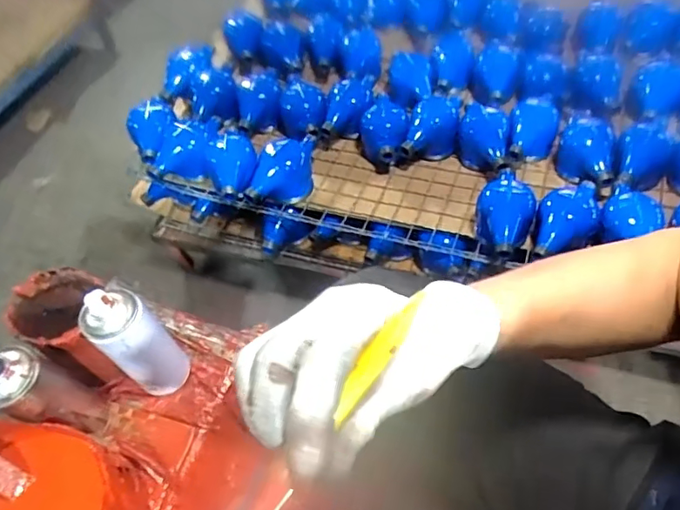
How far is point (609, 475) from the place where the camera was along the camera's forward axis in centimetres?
42.6

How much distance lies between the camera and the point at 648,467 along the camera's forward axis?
0.423 metres

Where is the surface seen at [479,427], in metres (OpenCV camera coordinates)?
(0.120, 0.148, 0.447)

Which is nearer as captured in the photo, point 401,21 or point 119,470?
point 119,470

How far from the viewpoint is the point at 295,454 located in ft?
0.732

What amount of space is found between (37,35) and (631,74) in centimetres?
146.8

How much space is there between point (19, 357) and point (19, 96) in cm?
106.2

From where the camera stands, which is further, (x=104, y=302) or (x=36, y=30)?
(x=36, y=30)

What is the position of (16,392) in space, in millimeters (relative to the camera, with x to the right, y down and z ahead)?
(-315, 136, 546)

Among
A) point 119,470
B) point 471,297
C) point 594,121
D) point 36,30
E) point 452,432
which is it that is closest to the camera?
point 471,297

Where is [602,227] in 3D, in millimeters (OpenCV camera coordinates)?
(349, -36, 690)

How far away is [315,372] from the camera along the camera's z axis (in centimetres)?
23.5

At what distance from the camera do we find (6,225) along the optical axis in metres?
1.237

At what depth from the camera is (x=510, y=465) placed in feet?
1.444

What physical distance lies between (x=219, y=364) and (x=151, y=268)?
0.500 m

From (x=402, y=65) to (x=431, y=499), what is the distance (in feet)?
2.483

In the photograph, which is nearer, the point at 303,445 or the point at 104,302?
the point at 303,445

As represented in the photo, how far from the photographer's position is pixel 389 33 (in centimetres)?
107.9

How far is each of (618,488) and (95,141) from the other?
4.348ft

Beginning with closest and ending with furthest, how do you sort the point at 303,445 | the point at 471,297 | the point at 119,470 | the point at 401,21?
the point at 303,445 < the point at 471,297 < the point at 119,470 < the point at 401,21

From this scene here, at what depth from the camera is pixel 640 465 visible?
0.425 metres

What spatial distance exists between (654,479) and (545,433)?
0.090 m

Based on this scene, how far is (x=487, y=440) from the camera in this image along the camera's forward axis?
1.461 ft
